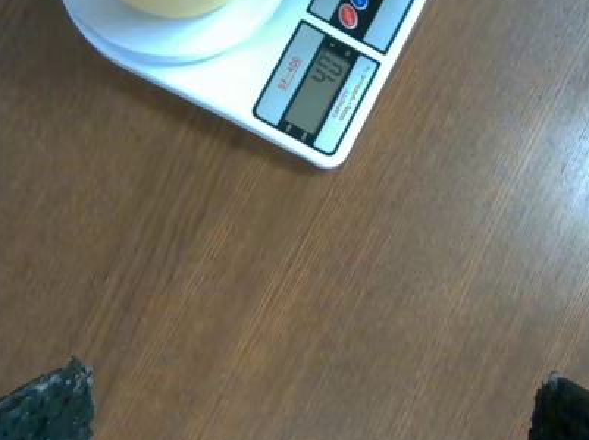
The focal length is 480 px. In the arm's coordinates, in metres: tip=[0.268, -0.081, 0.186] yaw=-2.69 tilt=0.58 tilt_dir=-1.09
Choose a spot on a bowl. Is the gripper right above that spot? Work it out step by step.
Bowl: at (188, 0)
Where the gripper would land: (323, 325)
Gap right in the picture ≈ -0.070 m
Gap up in the picture ≈ 0.167 m
Picture right, in the arm's axes = (cos(yaw), sin(yaw)) = (cos(-2.69), sin(-2.69)) = (-0.900, -0.436)
Picture up, in the arm's axes = (-sin(yaw), cos(yaw)) = (0.436, -0.900)
Move = gap right × picture right + gap up × picture up = -0.070 × (-0.900, -0.436) + 0.167 × (0.436, -0.900) = (0.136, -0.120) m
Goal = tip + move = (0.268, -0.081) + (0.136, -0.120) = (0.404, -0.201) m
Length of the move = √(0.136² + (-0.120)²) = 0.181 m
Lined up (within 0.02 m)? 0.181 ≥ 0.02, so no
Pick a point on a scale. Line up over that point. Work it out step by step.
Scale: at (282, 60)
Where the gripper would land: (323, 325)
Gap right in the picture ≈ -0.027 m
Gap up in the picture ≈ 0.158 m
Picture right, in the arm's axes = (cos(yaw), sin(yaw)) = (cos(-2.69), sin(-2.69)) = (-0.900, -0.436)
Picture up, in the arm's axes = (-sin(yaw), cos(yaw)) = (0.436, -0.900)
Move = gap right × picture right + gap up × picture up = -0.027 × (-0.900, -0.436) + 0.158 × (0.436, -0.900) = (0.093, -0.130) m
Goal = tip + move = (0.268, -0.081) + (0.093, -0.130) = (0.361, -0.211) m
Length of the move = √(0.093² + (-0.130)²) = 0.160 m
Lined up before moving (within 0.02 m)? 0.160 ≥ 0.02, so no
